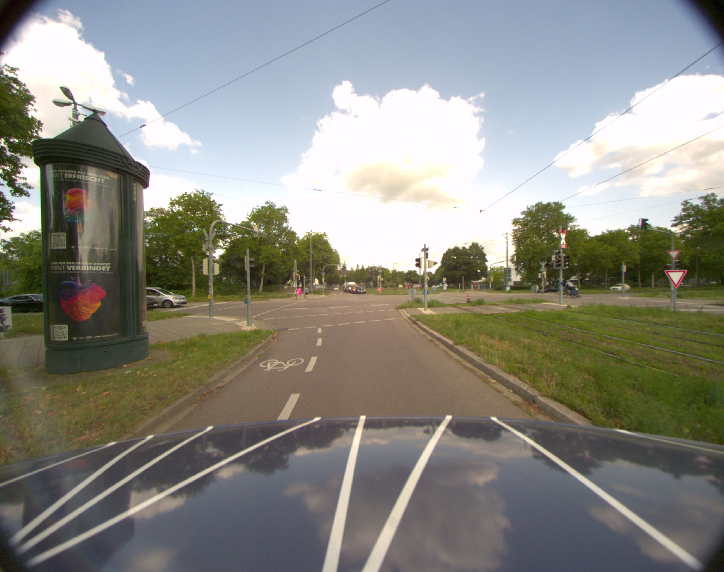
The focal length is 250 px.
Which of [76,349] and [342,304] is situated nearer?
[76,349]

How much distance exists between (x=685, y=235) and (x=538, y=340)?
47701 millimetres

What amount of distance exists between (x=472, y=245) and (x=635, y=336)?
66.2 m

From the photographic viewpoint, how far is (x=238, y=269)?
44.3 m

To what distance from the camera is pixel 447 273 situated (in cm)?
6868

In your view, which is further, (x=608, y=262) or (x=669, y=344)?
(x=608, y=262)

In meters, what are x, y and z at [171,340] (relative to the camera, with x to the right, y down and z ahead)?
(-6.60, 1.79, 8.74)

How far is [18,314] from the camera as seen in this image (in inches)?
357

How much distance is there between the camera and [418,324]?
376 inches

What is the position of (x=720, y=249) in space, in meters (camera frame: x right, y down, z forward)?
(44.03, -4.89, 31.37)

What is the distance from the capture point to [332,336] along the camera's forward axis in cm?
868

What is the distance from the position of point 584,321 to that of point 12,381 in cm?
1713

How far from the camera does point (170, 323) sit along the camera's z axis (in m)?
12.7

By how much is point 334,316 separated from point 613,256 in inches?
3089

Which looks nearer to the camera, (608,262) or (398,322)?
(398,322)

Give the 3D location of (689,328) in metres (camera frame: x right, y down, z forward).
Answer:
(10.87, 1.32, 8.48)

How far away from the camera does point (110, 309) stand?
5126mm

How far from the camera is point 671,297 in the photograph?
75.5 ft

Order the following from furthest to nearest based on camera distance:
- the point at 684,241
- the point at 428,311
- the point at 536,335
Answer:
1. the point at 684,241
2. the point at 428,311
3. the point at 536,335

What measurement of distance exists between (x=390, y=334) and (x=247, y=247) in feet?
107

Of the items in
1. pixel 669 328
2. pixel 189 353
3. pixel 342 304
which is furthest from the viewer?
pixel 342 304

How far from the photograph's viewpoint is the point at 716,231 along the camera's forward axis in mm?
30840

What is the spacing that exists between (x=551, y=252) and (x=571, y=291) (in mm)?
30694
